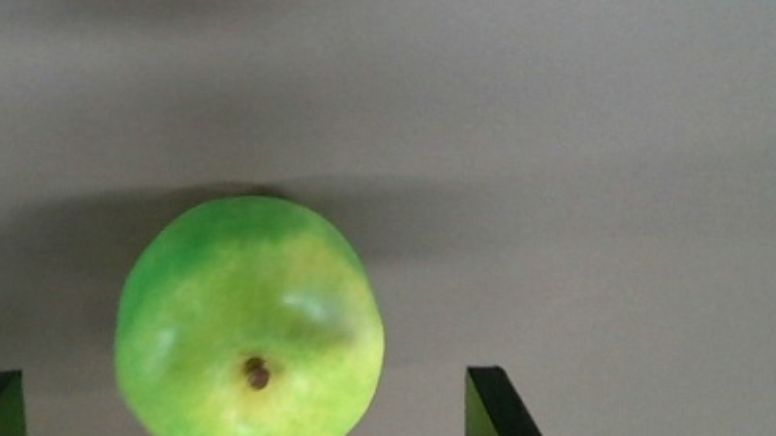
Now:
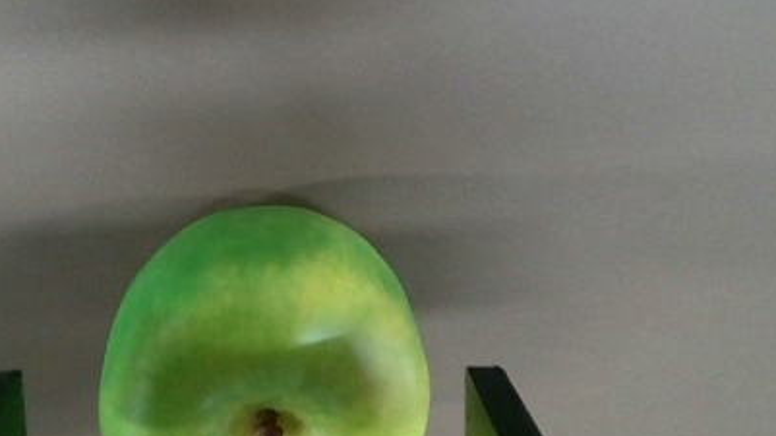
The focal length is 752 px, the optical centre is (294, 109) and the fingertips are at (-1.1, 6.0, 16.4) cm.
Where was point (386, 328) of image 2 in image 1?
[353, 294]
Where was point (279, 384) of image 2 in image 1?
[269, 334]
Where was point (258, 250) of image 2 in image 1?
[252, 229]
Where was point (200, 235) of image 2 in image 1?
[202, 216]
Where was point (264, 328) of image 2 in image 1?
[260, 289]
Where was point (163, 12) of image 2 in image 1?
[148, 13]
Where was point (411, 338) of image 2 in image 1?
[371, 302]
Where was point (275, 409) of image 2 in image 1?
[263, 357]
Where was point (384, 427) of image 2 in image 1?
[349, 370]
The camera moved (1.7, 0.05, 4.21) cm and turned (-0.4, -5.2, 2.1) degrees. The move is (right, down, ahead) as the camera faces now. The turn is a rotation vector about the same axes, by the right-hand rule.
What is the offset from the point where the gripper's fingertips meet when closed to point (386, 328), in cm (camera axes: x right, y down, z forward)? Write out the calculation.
Match in image 1: (353, 294)
Lens distortion: small
With the camera's turn undone = (353, 294) rotated by (0.4, 5.2, -2.1) degrees = (429, 287)
Parallax in x = 429 − 386 = 43 px
Pixels from centre = 429 − 294 = 135 px
Depth = (focal length × move right − pixels from centre × move ahead) ÷ parallax = (752 × 1.7 − 135 × 4.21) ÷ 43 = (1278.4 − 568.35) ÷ 43 = 710.05 ÷ 43 = 16.5 cm
Right of the camera = (x − centre x) × depth ÷ focal length = (386 − 294) × 16.5 ÷ 752 = 2.0 cm
Down from the camera = (y − centre y) × depth ÷ focal length = (328 − 109) × 16.5 ÷ 752 = 4.8 cm
Offset = (right, down, depth) − fingertips = (2.0, 4.8, 16.5) − (-1.1, 6.0, 16.4) = (3.1, -1.2, 0.1) cm
Between the fingers? maybe
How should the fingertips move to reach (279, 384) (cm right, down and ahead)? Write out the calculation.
Match in image 1: (269, 334)
Lens distortion: small
With the camera's turn undone = (269, 334) rotated by (0.4, 5.2, -2.1) degrees = (345, 328)
Parallax in x = 345 − 279 = 66 px
Pixels from centre = 345 − 294 = 51 px
Depth = (focal length × move right − pixels from centre × move ahead) ÷ parallax = (752 × 1.7 − 51 × 4.21) ÷ 66 = (1278.4 − 214.71) ÷ 66 = 1063.69 ÷ 66 = 16.1 cm
Right of the camera = (x − centre x) × depth ÷ focal length = (279 − 294) × 16.1 ÷ 752 = -0.3 cm
Down from the camera = (y − centre y) × depth ÷ focal length = (384 − 109) × 16.1 ÷ 752 = 5.9 cm
Offset = (right, down, depth) − fingertips = (-0.3, 5.9, 16.1) − (-1.1, 6.0, 16.4) = (0.8, -0.1, -0.3) cm
Between the fingers? yes
